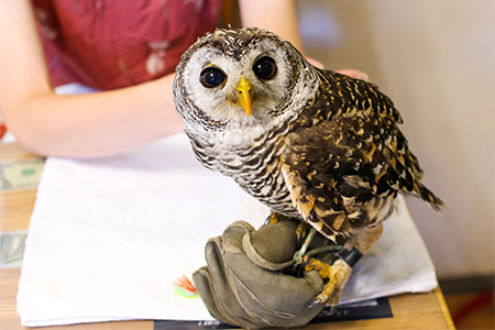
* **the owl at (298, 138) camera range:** 0.580 meters
